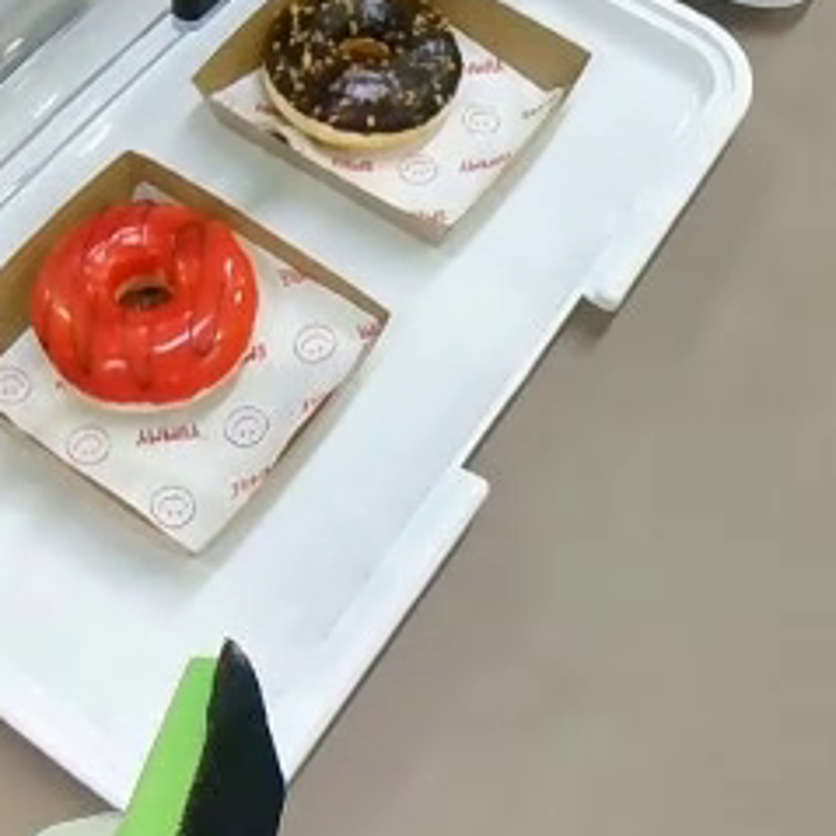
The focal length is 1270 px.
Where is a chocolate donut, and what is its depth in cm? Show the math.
Pixel: (365, 68)
Edge pixels: (277, 24), (446, 108)
Apparent span = √((446 - 277)² + (108 - 24)²) = 189 px
Real span ≈ 8.8 cm
Depth = focal length · real span / apparent span = 1270 · 8.8 / 189 = 59.1 cm
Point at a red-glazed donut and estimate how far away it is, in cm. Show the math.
Pixel: (145, 295)
Edge pixels: (33, 306), (257, 306)
Apparent span = 257 - 33 = 224 px
Real span ≈ 9.1 cm
Depth = focal length · real span / apparent span = 1270 · 9.1 / 224 = 51.6 cm
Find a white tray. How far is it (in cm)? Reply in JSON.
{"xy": [75, 620], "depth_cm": 45.1}
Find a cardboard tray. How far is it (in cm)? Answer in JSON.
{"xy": [519, 36], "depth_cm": 60.9}
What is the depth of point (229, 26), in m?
0.605
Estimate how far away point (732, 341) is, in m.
0.564
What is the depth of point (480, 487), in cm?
48.0
